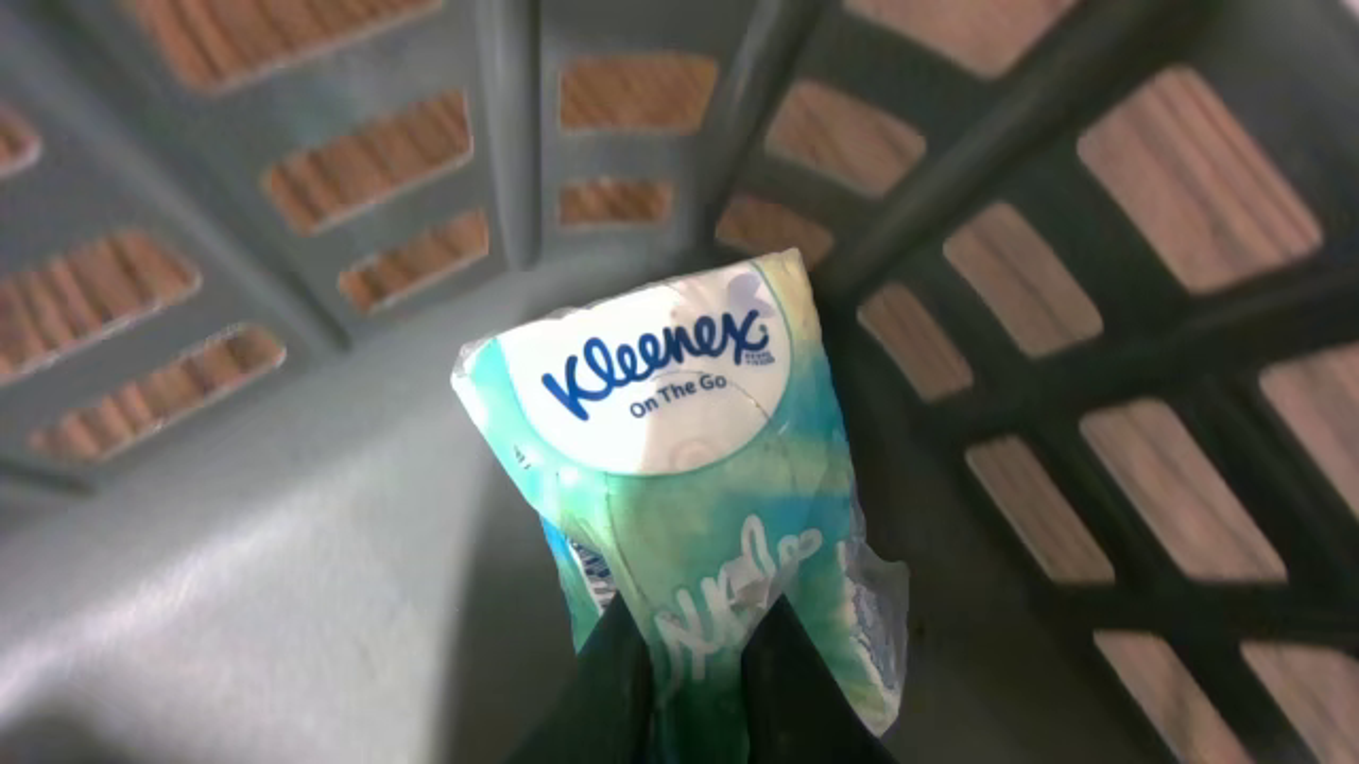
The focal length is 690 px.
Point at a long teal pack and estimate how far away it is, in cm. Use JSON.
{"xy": [648, 402], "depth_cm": 8.2}
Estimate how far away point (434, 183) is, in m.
0.080
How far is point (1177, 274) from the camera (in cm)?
7.2
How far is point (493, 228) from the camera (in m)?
0.094
